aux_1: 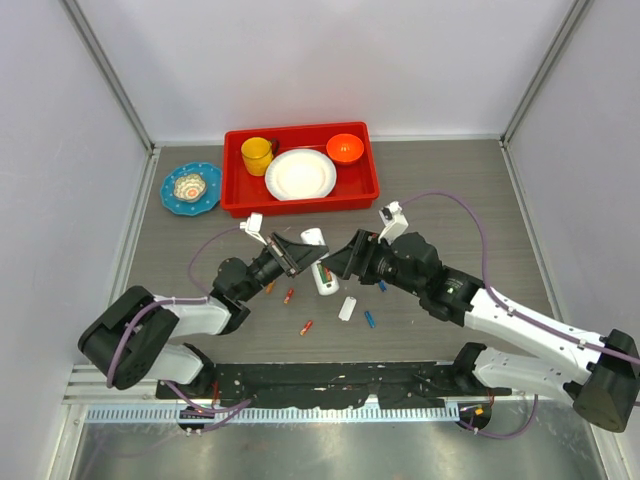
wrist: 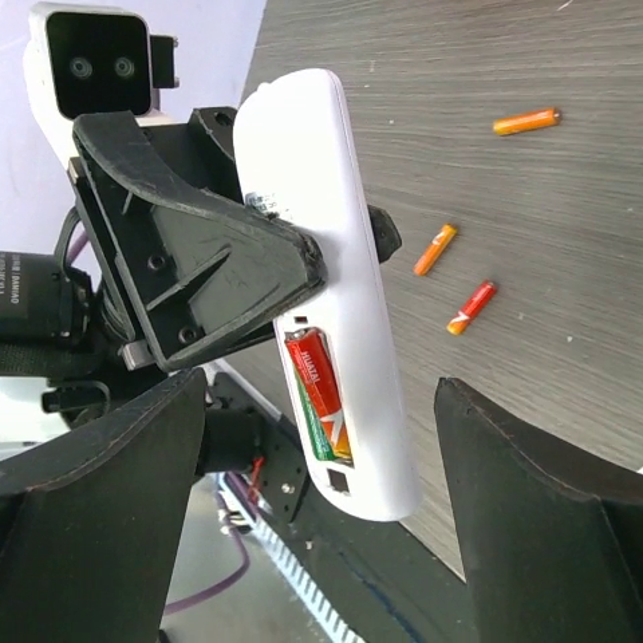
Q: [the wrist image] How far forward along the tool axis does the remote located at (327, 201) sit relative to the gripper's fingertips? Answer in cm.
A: 3.6 centimetres
